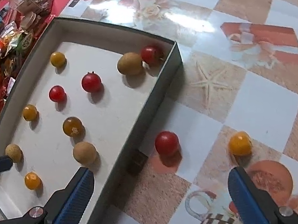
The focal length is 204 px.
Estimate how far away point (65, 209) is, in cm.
8.0
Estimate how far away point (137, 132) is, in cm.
18.8
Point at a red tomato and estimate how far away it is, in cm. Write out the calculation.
Location: (167, 143)
Opposite edges: (167, 131), (167, 156)
Span in the image = 156 - 131 = 25 px
Physical span ~ 2.3 cm
Depth = focal length * physical span / span in the image = 204 * 2.3 / 25 = 18.8 cm
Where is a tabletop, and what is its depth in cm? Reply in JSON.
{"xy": [248, 96], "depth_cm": 19.0}
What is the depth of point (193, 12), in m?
0.231
